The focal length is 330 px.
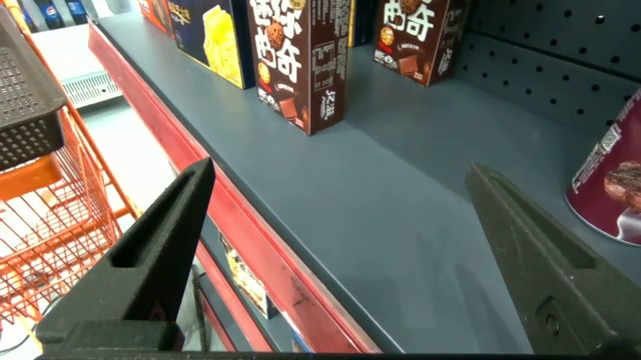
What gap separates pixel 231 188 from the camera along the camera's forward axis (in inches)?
11.58

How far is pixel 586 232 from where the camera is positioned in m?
0.241

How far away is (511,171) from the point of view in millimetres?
288

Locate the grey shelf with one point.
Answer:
(381, 200)

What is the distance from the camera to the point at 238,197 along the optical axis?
28.6cm

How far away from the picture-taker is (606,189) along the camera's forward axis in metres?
0.228
